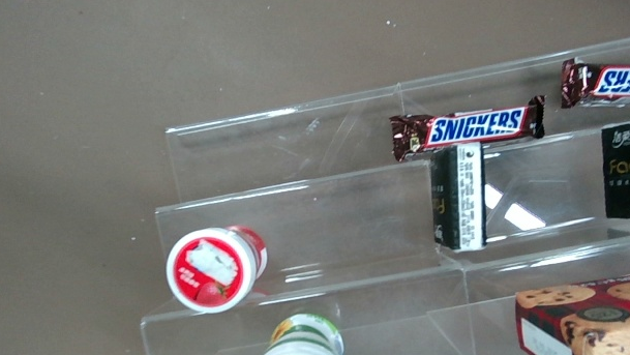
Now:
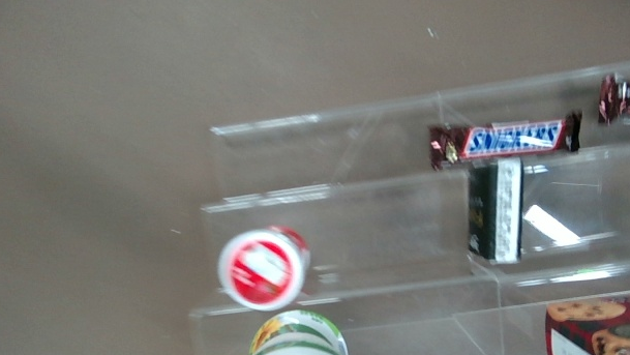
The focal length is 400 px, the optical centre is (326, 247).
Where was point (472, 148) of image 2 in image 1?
[435, 138]
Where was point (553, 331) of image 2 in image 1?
[523, 320]
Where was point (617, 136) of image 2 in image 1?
[581, 119]
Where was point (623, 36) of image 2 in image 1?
[580, 21]
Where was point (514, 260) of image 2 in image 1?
[479, 247]
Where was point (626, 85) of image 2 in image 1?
[587, 69]
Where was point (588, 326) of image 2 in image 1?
[556, 311]
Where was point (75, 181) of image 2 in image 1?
[21, 190]
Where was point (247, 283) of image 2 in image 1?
[194, 284]
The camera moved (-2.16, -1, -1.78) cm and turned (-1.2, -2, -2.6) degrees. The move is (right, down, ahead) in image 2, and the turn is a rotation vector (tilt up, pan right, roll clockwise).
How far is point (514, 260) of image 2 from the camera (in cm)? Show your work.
Match in image 1: (479, 247)
Lens distortion: small
With the camera's turn undone = (479, 247) rotated by (1.2, 2, 2.6) degrees = (495, 246)
Shift in x = 495 - 514 = -19 px
Pixels from centre = 495 - 326 = 169 px
Depth = (focal length × move right - pixels from centre × move ahead) / shift = (400 × (-2.16) - 169 × (-1.78)) / (-19) = (-864 - (-300.82)) / (-19) = -563.18 / (-19) = 29.6 cm
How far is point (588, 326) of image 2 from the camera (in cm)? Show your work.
Match in image 1: (556, 311)
Lens distortion: small
With the camera's turn undone = (556, 311) rotated by (1.2, 2, 2.6) degrees = (571, 315)
Shift in x = 571 - 588 = -17 px
Pixels from centre = 571 - 326 = 245 px
Depth = (focal length × move right - pixels from centre × move ahead) / shift = (400 × (-2.16) - 245 × (-1.78)) / (-17) = (-864 - (-436.1)) / (-17) = -427.9 / (-17) = 25.2 cm
